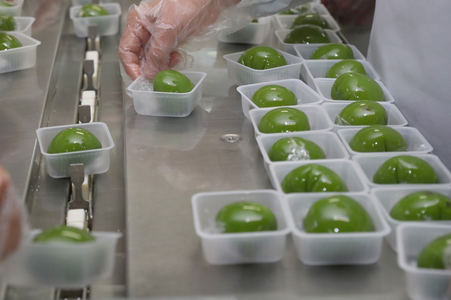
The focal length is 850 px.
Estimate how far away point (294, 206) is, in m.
0.697
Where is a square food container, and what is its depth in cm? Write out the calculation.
Pixel: (62, 262)
Endpoints: (3, 272), (113, 254)
Apparent size = √((113 - 3)² + (272 - 254)²) = 111 px
Real size ≈ 8.3 cm
Depth = focal length · real size / apparent size = 850 · 8.3 / 111 = 63.6 cm
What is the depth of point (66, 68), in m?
1.056
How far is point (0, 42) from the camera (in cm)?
99.4
